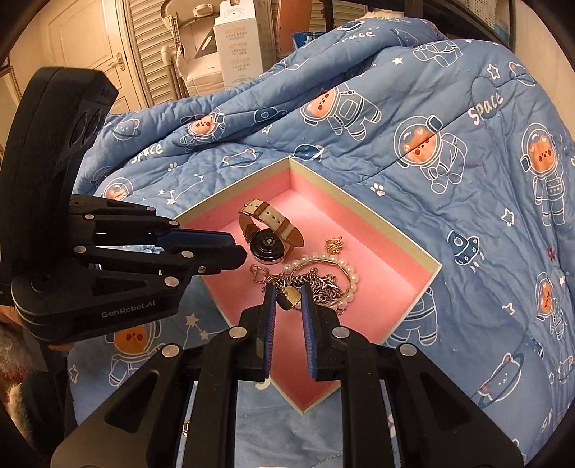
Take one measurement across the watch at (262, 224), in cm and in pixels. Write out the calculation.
Real size ≈ 6.3 cm
Edge pixels: (247, 203), (285, 257)
Apparent size = √((285 − 247)² + (257 − 203)²) = 66 px
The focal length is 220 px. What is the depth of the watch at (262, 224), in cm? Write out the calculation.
Depth = focal length × real size ÷ apparent size = 220 × 6.3 ÷ 66 = 21.0 cm
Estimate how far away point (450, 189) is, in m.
0.22
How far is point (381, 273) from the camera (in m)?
0.20
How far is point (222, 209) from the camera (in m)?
0.23
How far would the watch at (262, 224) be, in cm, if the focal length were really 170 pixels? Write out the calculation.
Depth = focal length × real size ÷ apparent size = 170 × 6.3 ÷ 66 = 16.2 cm
